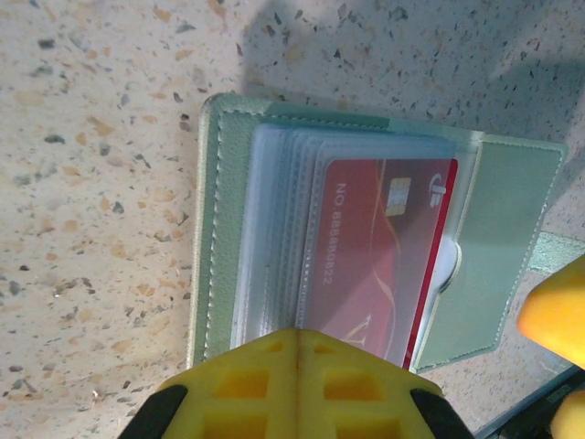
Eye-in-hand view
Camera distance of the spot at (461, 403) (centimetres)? 21.8
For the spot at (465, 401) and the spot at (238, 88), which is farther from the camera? spot at (465, 401)
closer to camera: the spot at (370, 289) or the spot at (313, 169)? spot at (313, 169)
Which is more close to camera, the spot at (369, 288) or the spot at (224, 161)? spot at (224, 161)
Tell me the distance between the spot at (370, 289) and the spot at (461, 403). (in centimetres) 16.8
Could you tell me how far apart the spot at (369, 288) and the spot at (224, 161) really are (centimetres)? 5.7
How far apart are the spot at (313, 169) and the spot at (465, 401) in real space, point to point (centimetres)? 21.5
